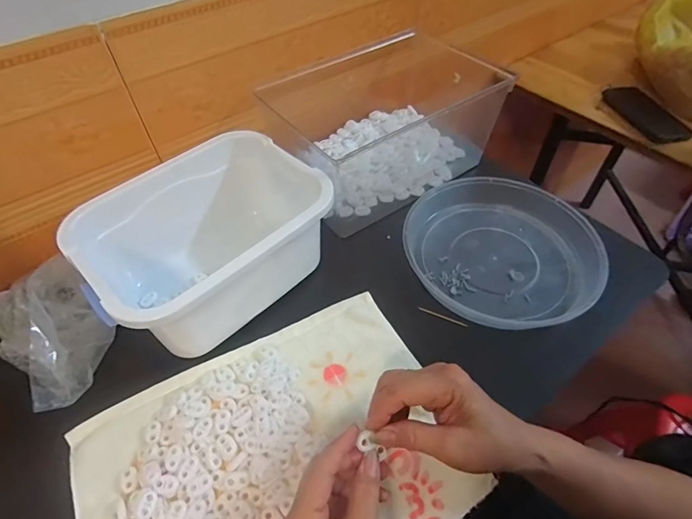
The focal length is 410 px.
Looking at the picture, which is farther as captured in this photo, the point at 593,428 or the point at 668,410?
the point at 593,428

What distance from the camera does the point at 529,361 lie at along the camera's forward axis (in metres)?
0.80

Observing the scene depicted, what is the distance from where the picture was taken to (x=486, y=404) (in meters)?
0.31

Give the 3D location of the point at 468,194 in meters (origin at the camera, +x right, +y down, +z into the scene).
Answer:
(0.177, -0.094, 0.587)

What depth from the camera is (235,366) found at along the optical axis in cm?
43.4

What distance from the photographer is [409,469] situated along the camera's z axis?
1.211 ft

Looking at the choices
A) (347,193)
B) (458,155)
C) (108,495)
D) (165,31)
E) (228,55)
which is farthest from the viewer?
(458,155)

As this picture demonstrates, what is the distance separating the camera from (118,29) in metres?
0.43

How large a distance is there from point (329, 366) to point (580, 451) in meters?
0.23

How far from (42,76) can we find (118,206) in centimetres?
14.7

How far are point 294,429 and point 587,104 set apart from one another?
822 mm

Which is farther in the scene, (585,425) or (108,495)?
(585,425)

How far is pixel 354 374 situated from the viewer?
426 mm

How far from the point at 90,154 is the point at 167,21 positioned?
0.18 meters

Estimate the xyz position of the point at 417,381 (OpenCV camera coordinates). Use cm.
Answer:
(5.5, 9.4, 31.4)

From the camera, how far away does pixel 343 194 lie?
593 millimetres

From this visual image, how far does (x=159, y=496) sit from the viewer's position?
35.2cm

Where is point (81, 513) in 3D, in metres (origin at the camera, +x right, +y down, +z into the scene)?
(-0.229, 0.220, 0.354)

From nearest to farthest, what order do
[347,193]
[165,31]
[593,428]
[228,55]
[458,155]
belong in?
1. [165,31]
2. [228,55]
3. [347,193]
4. [458,155]
5. [593,428]

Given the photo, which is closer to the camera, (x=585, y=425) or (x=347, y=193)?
(x=347, y=193)

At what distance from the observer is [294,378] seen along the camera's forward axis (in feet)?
1.39

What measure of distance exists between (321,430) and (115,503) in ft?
0.60

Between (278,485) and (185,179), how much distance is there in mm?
354
